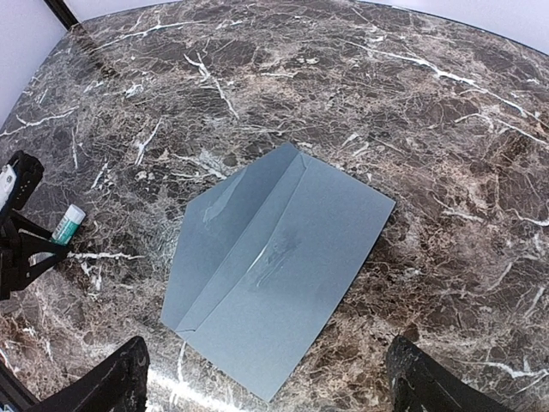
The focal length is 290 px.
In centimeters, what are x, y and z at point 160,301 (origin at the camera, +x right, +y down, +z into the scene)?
(-10.5, 9.4, 26.9)

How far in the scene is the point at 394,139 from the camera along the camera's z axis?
0.289 metres

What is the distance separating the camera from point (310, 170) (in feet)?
0.939

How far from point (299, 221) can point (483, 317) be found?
204mm

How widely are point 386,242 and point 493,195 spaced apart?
0.138m

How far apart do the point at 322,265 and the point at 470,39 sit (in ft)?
1.362

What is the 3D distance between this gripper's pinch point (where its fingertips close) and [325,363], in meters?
0.165

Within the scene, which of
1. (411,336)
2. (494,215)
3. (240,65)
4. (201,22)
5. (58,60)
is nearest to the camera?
(411,336)

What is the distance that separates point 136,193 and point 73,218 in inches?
3.49

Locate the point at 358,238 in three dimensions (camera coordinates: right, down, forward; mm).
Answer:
(84, 29, 257)

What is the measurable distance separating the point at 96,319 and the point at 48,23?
2.522 ft

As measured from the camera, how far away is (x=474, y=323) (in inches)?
8.31

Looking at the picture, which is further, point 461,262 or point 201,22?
point 201,22

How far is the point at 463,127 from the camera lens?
0.280 meters

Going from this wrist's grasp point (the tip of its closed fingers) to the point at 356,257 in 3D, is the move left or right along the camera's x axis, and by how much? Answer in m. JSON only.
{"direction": "right", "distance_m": 0.080}

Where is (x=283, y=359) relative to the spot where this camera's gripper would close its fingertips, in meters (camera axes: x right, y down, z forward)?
(0.014, 0.080, 0.138)

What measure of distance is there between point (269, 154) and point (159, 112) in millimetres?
179

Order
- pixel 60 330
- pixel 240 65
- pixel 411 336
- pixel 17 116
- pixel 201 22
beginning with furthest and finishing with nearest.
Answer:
pixel 17 116
pixel 201 22
pixel 240 65
pixel 60 330
pixel 411 336

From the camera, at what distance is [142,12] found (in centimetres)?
48.4

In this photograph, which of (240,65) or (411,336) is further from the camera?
(240,65)

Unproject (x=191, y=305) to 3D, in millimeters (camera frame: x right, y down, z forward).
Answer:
(-71, 94, 261)

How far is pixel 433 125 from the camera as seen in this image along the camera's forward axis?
0.941 feet

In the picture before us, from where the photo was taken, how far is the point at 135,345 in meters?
0.086

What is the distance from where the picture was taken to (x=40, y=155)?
1.261 ft

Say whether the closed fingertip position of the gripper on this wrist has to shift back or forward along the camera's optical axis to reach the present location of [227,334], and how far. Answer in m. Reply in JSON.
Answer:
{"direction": "forward", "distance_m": 0.153}

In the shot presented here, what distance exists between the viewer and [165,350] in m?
0.251

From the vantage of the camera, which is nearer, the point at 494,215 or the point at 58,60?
the point at 494,215
